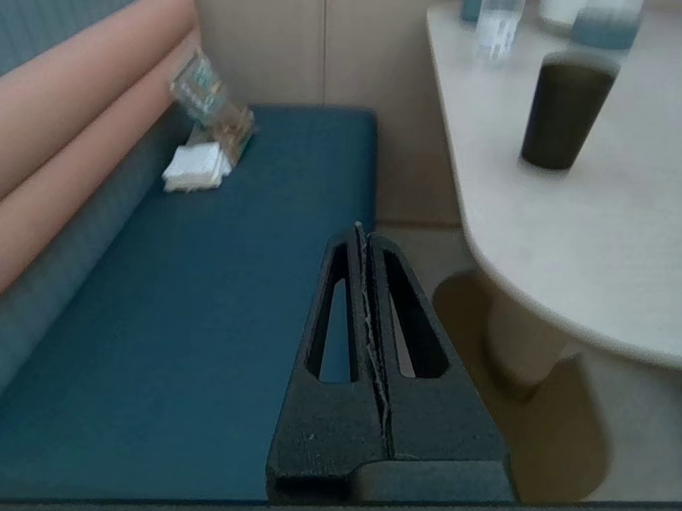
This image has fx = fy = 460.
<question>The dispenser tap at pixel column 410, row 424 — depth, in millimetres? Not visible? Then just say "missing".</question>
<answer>missing</answer>
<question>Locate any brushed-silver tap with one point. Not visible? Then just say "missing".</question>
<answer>missing</answer>
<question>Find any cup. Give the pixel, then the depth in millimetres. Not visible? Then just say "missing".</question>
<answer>column 563, row 107, 508 mm</answer>
